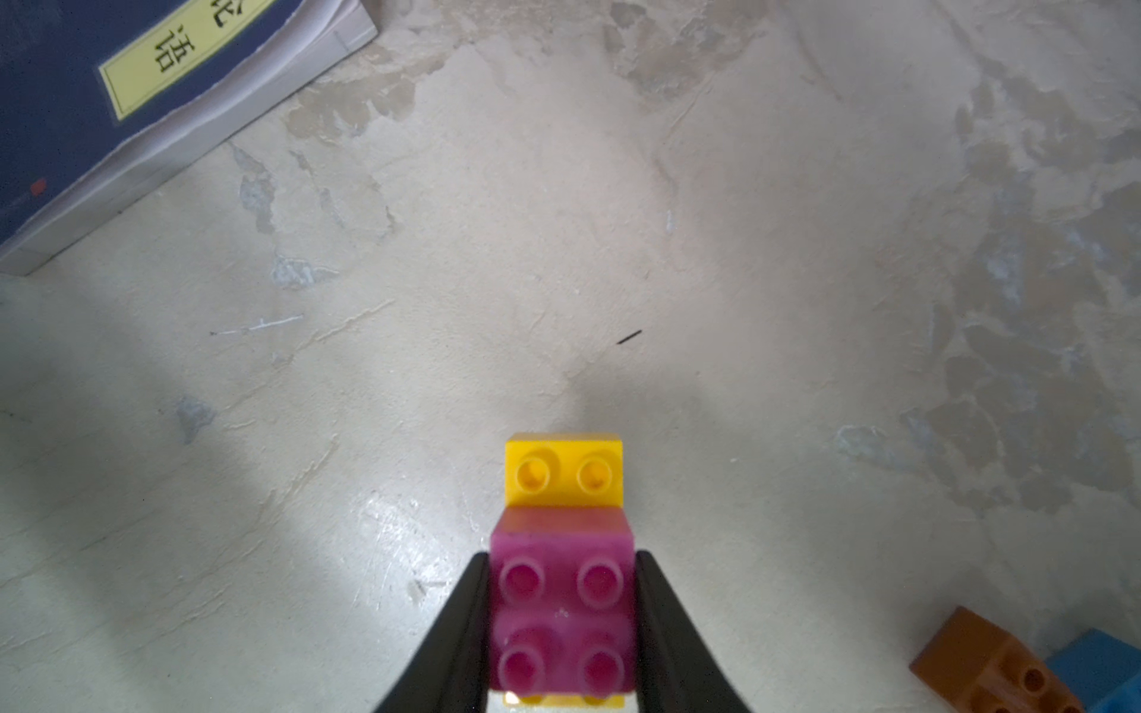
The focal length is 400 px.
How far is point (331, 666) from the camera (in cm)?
16.2
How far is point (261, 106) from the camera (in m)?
0.176
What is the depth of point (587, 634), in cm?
8.3
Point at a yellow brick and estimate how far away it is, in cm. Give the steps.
Location: (564, 469)
Opposite edges: (506, 469), (622, 470)
Size in pixels = sqrt((622 - 506)**2 + (470 - 469)**2) = 116 px
True size ~ 3.1 cm
Distance from the camera = focal length * true size / size in pixels = 400 * 3.1 / 116 = 10.7 cm
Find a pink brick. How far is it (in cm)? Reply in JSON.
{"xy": [560, 551], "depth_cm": 8.6}
